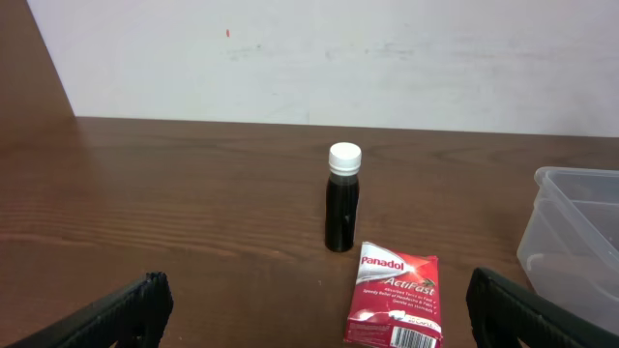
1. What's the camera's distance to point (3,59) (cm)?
About 52.6 centimeters.
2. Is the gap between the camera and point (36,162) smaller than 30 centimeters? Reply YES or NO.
NO.
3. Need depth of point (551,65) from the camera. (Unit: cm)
About 51.9 centimeters.
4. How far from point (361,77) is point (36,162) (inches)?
About 21.8 inches.
